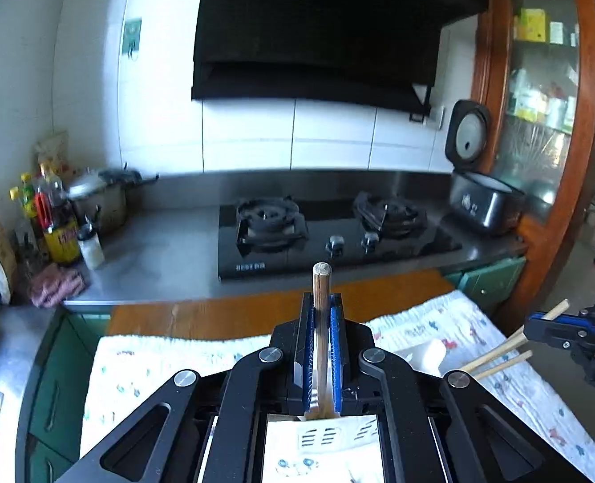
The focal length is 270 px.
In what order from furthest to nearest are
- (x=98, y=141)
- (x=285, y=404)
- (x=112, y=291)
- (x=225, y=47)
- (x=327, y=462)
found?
(x=98, y=141)
(x=225, y=47)
(x=112, y=291)
(x=327, y=462)
(x=285, y=404)

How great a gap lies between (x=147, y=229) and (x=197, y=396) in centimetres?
87.8

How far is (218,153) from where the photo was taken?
937 mm

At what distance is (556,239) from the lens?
703mm

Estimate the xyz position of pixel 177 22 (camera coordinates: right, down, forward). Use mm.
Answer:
(-434, -733, 645)

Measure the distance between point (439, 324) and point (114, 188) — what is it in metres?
0.976

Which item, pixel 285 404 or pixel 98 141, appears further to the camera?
pixel 98 141

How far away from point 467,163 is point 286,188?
794 millimetres

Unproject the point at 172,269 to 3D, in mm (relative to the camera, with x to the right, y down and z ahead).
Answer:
(-321, 72, 646)

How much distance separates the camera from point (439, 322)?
0.497 m

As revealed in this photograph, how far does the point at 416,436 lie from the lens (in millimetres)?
46

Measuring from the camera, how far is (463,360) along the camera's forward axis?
40.4 centimetres

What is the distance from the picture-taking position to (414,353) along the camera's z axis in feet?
0.950

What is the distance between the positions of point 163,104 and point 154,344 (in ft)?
2.568

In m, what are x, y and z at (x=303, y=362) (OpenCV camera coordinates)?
(0.001, 0.038, 0.081)

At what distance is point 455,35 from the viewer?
82.4cm

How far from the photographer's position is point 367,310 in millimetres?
542

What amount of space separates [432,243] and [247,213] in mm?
599

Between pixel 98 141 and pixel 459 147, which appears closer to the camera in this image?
pixel 98 141

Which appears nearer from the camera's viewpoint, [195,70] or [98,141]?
[195,70]

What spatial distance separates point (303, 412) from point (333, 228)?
822 mm

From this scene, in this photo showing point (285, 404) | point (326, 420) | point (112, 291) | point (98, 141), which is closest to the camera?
point (285, 404)

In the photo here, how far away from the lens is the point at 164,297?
553 mm
